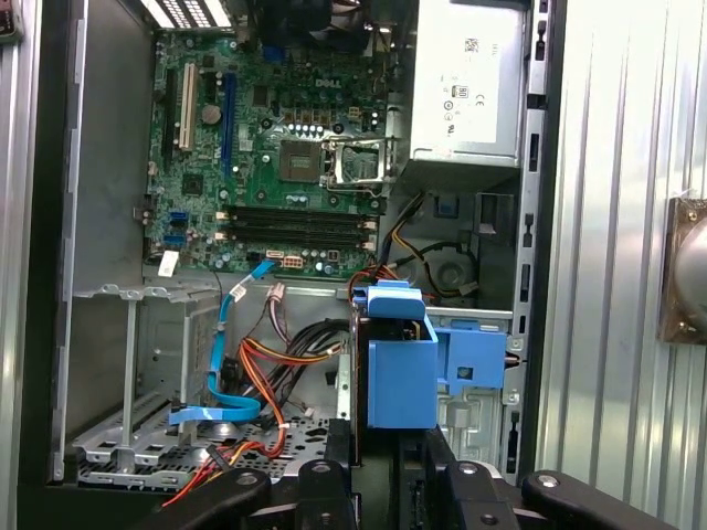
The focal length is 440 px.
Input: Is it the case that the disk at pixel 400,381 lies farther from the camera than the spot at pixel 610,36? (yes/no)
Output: No.
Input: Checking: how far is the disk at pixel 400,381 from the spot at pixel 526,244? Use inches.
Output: ~8.3 in
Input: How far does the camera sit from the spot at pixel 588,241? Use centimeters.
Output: About 47.7 cm.
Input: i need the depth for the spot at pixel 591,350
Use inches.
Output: It's 18.8 in away.
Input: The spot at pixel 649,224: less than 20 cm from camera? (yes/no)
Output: No.
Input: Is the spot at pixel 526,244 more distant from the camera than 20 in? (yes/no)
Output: No.
